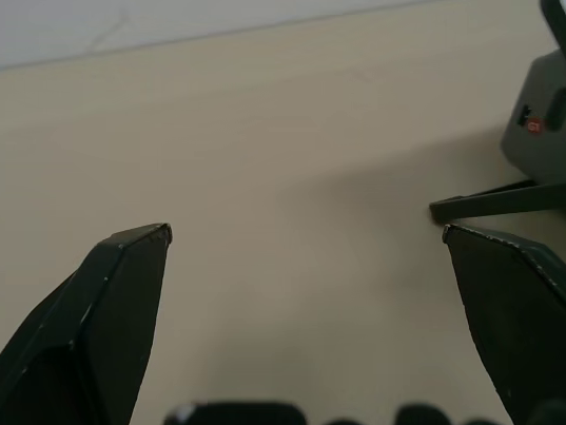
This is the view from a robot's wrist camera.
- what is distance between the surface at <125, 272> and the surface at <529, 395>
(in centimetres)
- ~7.3 cm
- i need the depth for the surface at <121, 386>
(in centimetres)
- About 7.0 cm from the camera.
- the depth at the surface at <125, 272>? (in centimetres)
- Somewhere near 7.2 cm.
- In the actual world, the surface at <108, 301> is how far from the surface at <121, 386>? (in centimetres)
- Roughly 1.6 cm.
